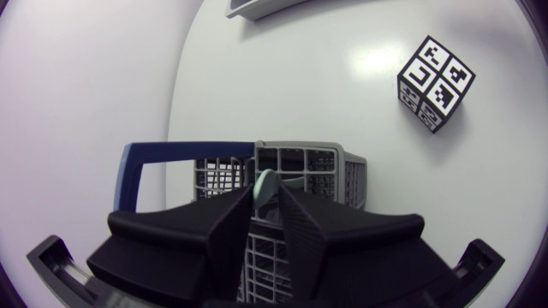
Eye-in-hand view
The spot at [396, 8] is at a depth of 18 centimetres.
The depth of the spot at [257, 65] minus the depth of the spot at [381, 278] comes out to 29 centimetres.
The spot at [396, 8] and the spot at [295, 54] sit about 17 centimetres from each other.
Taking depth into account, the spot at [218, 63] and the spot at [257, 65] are 12 centimetres apart.
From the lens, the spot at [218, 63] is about 39 centimetres away.
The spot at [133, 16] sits 41 centimetres from the camera.
